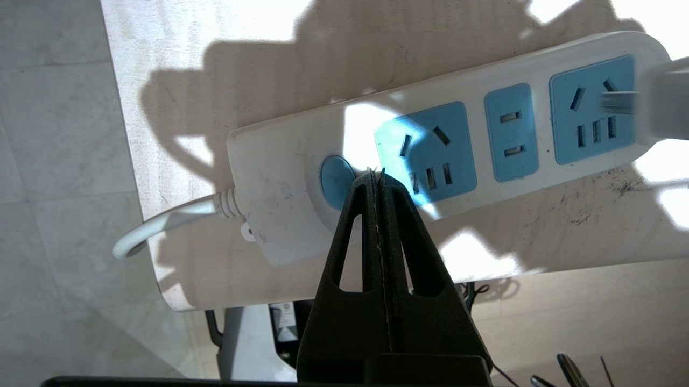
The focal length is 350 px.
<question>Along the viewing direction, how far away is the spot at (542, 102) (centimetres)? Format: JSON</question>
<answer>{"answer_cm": 14.9}</answer>
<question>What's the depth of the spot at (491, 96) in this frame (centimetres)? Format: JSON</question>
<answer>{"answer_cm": 14.6}</answer>
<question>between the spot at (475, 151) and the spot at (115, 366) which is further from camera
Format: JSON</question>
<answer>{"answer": "spot at (115, 366)"}</answer>
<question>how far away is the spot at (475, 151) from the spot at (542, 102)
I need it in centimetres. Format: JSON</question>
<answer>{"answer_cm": 3.5}</answer>
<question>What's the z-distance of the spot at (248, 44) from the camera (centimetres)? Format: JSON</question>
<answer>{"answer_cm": 13.6}</answer>
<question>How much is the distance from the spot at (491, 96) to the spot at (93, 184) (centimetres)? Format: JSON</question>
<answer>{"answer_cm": 91.2}</answer>
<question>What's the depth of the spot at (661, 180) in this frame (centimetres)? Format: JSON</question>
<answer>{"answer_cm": 18.8}</answer>
